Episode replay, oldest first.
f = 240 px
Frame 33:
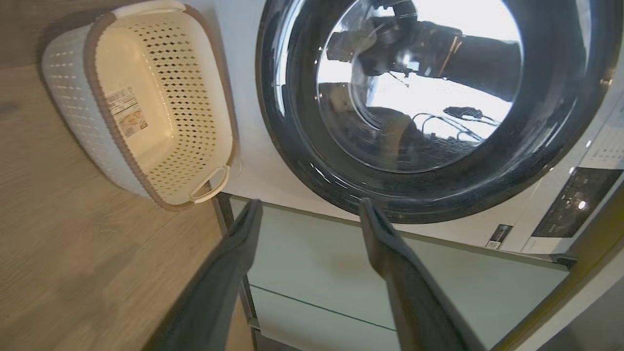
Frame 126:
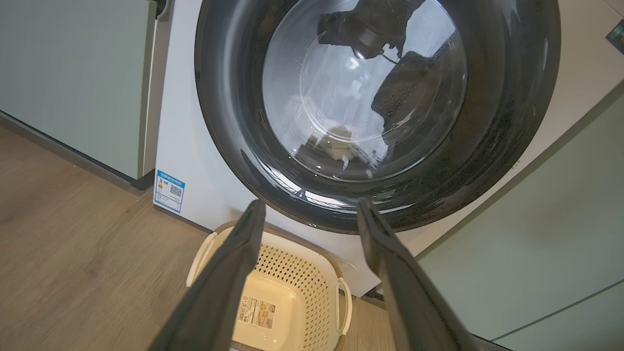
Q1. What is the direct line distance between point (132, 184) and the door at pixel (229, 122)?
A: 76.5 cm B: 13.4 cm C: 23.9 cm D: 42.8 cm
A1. D: 42.8 cm

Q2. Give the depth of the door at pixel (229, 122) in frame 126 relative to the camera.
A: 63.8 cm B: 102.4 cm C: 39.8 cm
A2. C: 39.8 cm

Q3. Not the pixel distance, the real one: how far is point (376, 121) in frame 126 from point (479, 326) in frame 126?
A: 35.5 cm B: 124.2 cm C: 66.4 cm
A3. C: 66.4 cm

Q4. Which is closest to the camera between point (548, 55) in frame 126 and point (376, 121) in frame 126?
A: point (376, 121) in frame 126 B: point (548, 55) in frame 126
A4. B: point (548, 55) in frame 126

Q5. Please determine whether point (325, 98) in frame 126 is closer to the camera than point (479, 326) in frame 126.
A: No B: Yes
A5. B: Yes

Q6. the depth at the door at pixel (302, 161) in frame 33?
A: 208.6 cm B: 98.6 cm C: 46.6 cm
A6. C: 46.6 cm

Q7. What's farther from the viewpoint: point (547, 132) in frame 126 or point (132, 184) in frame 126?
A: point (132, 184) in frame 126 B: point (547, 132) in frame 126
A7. A: point (132, 184) in frame 126

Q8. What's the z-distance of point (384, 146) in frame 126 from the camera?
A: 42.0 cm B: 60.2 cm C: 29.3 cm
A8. A: 42.0 cm

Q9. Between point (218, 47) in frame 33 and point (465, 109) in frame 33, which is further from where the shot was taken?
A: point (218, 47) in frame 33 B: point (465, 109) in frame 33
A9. A: point (218, 47) in frame 33

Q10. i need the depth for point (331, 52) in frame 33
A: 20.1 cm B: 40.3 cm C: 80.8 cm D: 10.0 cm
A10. B: 40.3 cm

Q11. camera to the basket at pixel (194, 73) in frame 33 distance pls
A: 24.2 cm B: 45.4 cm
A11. B: 45.4 cm

